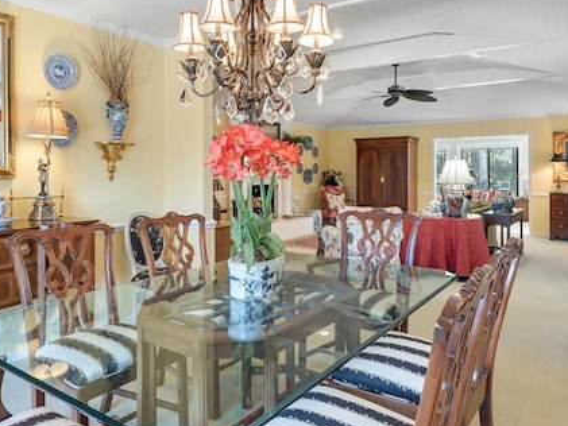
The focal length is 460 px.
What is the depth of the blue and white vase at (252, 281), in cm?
191.6
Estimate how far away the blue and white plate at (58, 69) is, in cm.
325.4
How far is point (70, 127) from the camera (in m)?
3.299
